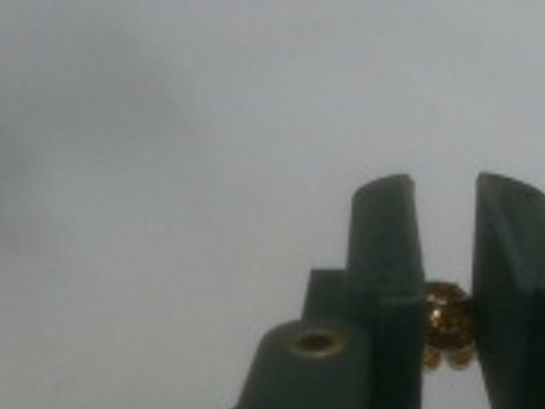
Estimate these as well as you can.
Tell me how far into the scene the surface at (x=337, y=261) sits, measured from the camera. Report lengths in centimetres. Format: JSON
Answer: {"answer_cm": 25.6}
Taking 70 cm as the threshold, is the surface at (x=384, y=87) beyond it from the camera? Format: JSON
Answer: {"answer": false}
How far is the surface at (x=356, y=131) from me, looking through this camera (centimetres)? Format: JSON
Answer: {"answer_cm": 30.9}
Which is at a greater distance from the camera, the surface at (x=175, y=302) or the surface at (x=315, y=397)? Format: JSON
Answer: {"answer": "surface at (x=175, y=302)"}
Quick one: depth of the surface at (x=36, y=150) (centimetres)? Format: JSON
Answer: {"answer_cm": 32.3}
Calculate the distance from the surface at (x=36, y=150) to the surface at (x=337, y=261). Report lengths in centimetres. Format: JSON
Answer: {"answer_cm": 15.1}
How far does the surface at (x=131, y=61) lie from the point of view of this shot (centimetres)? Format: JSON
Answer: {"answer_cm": 36.7}
